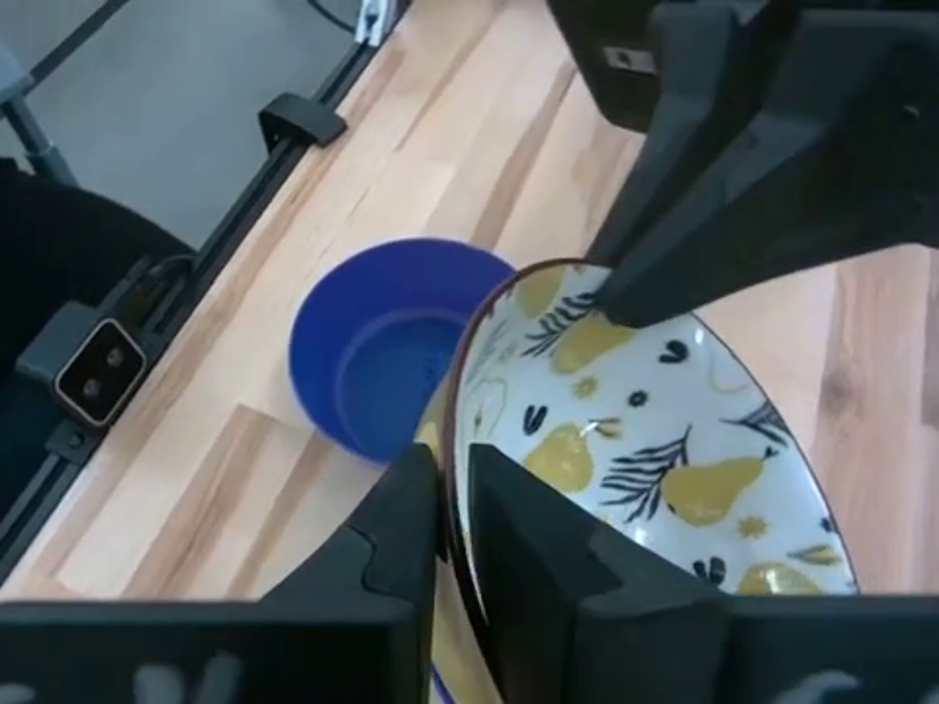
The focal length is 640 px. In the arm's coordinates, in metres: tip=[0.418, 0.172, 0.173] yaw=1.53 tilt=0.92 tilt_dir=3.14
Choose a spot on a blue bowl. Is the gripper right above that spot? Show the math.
Blue bowl: pixel (384, 313)
Where the gripper would land: (452, 462)
Offset right in the picture ≈ -0.022 m
Offset up in the picture ≈ 0.151 m
Picture right, in the arm's axes = (cos(yaw), sin(yaw)) = (cos(1.53), sin(1.53)) = (0.041, 0.999)
Picture up, in the arm's axes = (-sin(yaw), cos(yaw)) = (-0.999, 0.041)
Move = offset right × picture right + offset up × picture up = -0.022 × (0.041, 0.999) + 0.151 × (-0.999, 0.041) = (-0.152, -0.016) m
New position = tip + move = (0.418, 0.172) + (-0.152, -0.016) = (0.266, 0.156) m
Distance to move = √((-0.152)² + (-0.016)²) = 0.153 m
Lined up (within 0.02 m)? 0.153 ≥ 0.02, so no
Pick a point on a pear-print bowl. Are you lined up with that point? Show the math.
Pear-print bowl: pixel (628, 411)
Where the gripper would land: (452, 462)
Offset right in the picture ≈ 0.045 m
Offset up in the picture ≈ 0.028 m
Picture right, in the arm's axes = (cos(yaw), sin(yaw)) = (cos(1.53), sin(1.53)) = (0.041, 0.999)
Picture up, in the arm's axes = (-sin(yaw), cos(yaw)) = (-0.999, 0.041)
Move = offset right × picture right + offset up × picture up = 0.045 × (0.041, 0.999) + 0.028 × (-0.999, 0.041) = (-0.026, 0.046) m
New position = tip + move = (0.418, 0.172) + (-0.026, 0.046) = (0.392, 0.218) m
Distance to move = √((-0.026)² + 0.046²) = 0.053 m
Lined up (within 0.02 m)? 0.053 ≥ 0.02, so no
